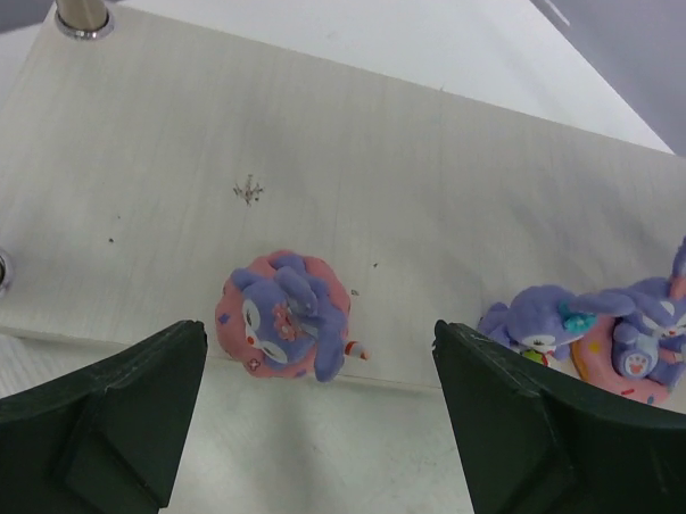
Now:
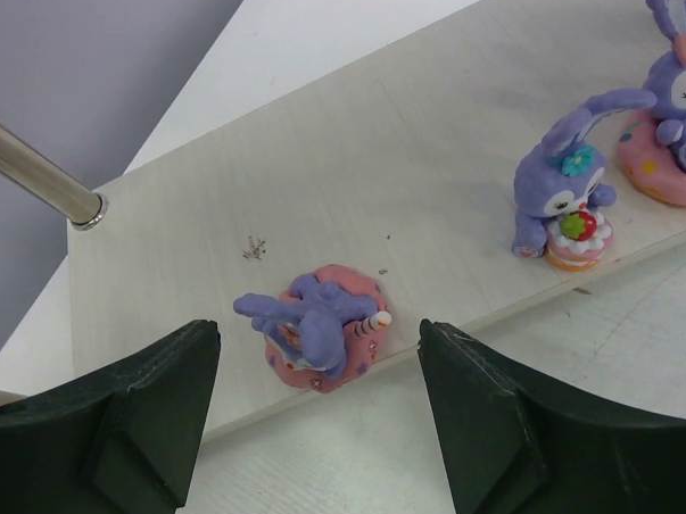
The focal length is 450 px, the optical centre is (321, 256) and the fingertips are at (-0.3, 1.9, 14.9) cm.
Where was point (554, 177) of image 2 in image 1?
[554, 323]
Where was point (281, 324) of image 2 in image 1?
[281, 305]
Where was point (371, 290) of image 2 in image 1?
[345, 307]
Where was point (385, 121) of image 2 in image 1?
[426, 156]
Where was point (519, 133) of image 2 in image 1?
[518, 251]
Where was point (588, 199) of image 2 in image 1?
[555, 349]
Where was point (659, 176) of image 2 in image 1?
[595, 358]
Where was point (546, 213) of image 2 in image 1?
[523, 340]
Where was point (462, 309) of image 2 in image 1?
[403, 368]
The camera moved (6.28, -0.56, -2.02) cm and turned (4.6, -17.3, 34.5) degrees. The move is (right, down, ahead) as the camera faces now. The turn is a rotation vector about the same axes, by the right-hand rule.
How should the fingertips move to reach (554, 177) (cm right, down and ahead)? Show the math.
Match in image 1: (554, 323)
Lens distortion: small
With the camera's turn undone = (554, 323) rotated by (-4.6, 17.3, -34.5) degrees = (767, 151)
Parallax in x = 767 - 554 = 213 px
Pixels from centre = 767 - 321 = 446 px
Depth = (focal length * move right - pixels from centre * move ahead) / parallax = (450 * 6.28 - 446 * (-2.02)) / 213 = (2826 - (-900.92)) / 213 = 3726.92 / 213 = 17.5 cm
Right of the camera = (x - centre x) * depth / focal length = (554 - 321) * 17.5 / 450 = 9.1 cm
Down from the camera = (y - centre y) * depth / focal length = (177 - 256) * 17.5 / 450 = -3.1 cm
From the fingertips = (right, down, depth) - fingertips = (9.1, -3.1, 17.5) - (-0.3, 1.9, 14.9) = (9.4, -5.0, 2.6) cm
Between the fingers? no
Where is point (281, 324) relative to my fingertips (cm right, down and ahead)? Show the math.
Match in image 1: (281, 305)
Lens distortion: small
With the camera's turn undone = (281, 305) rotated by (-4.6, 17.3, -34.5) degrees = (458, 316)
Parallax in x = 458 - 281 = 177 px
Pixels from centre = 458 - 321 = 137 px
Depth = (focal length * move right - pixels from centre * move ahead) / parallax = (450 * 6.28 - 137 * (-2.02)) / 177 = (2826 - (-276.74)) / 177 = 3102.74 / 177 = 17.5 cm
Right of the camera = (x - centre x) * depth / focal length = (281 - 321) * 17.5 / 450 = -1.6 cm
Down from the camera = (y - centre y) * depth / focal length = (324 - 256) * 17.5 / 450 = 2.6 cm
From the fingertips = (right, down, depth) - fingertips = (-1.6, 2.6, 17.5) - (-0.3, 1.9, 14.9) = (-1.3, 0.7, 2.6) cm
Between the fingers? no
